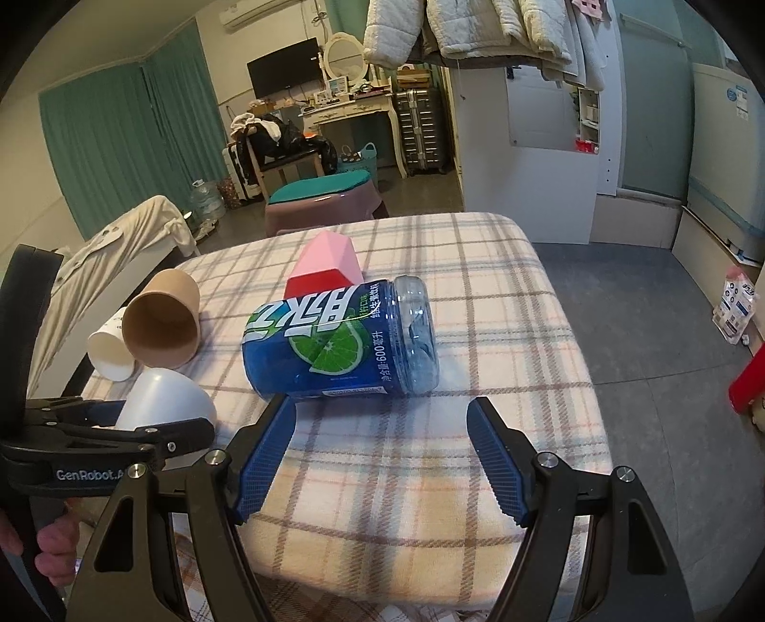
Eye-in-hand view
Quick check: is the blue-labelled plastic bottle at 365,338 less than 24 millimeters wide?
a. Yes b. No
b
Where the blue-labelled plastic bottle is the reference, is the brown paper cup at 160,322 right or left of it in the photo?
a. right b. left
b
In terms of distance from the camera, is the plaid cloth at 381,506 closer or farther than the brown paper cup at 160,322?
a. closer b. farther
a
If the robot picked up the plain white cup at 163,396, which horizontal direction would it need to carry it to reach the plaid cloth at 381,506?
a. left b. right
b
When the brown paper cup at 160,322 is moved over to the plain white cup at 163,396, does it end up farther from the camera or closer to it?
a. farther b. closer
b
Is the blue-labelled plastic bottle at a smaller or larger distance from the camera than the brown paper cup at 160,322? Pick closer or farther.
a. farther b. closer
b
